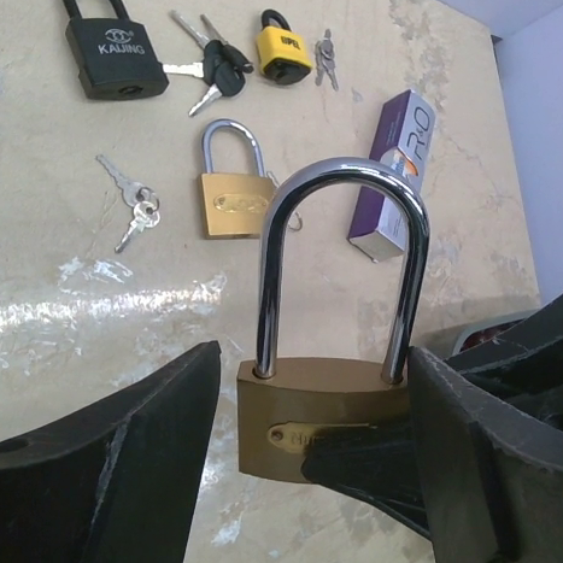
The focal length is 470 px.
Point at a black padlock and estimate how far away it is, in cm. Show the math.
Pixel: (119, 68)
Edges: (72, 52), (145, 29)
Size in pixels = sqrt((145 - 72)^2 + (52 - 29)^2) = 77 px
Physical size ≈ 5.4 cm
Depth = focal length * physical size / size in pixels = 470 * 5.4 / 77 = 33.0 cm
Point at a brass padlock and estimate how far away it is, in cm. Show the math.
Pixel: (294, 402)
Edges: (259, 312), (410, 330)
Size in pixels = sqrt((410 - 259)^2 + (330 - 312)^2) = 152 px
Physical size ≈ 4.5 cm
Depth = focal length * physical size / size in pixels = 470 * 4.5 / 152 = 13.9 cm
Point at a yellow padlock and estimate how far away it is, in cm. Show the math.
Pixel: (286, 64)
Edges: (265, 11), (292, 82)
Size in pixels = sqrt((292 - 265)^2 + (82 - 11)^2) = 76 px
Physical size ≈ 6.9 cm
Depth = focal length * physical size / size in pixels = 470 * 6.9 / 76 = 42.7 cm
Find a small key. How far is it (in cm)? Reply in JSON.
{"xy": [146, 215], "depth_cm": 34.4}
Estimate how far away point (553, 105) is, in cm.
74.1
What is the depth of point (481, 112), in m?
0.693
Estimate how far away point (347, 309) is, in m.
0.461
